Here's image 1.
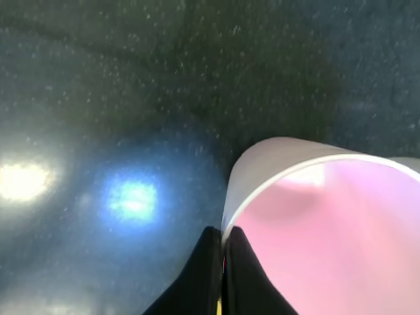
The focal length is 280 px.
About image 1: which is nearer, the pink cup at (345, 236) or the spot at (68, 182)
the pink cup at (345, 236)
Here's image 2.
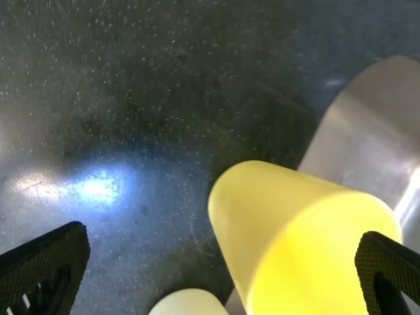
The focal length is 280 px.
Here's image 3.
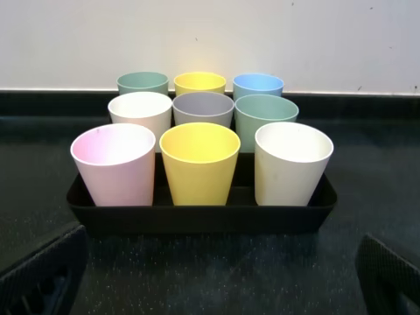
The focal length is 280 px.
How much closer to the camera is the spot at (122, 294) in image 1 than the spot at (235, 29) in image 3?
25.7cm
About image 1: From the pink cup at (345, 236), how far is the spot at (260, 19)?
about 11.0cm
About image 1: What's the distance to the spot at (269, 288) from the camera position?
about 6.6cm
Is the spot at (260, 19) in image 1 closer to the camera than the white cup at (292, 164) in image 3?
yes
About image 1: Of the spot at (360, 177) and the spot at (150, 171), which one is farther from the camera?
the spot at (150, 171)
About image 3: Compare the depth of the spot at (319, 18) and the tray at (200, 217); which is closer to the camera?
the tray at (200, 217)
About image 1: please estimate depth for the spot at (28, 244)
about 14.7cm
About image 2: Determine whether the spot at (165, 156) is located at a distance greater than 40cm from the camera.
no
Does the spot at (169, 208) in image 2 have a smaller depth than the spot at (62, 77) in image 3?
yes
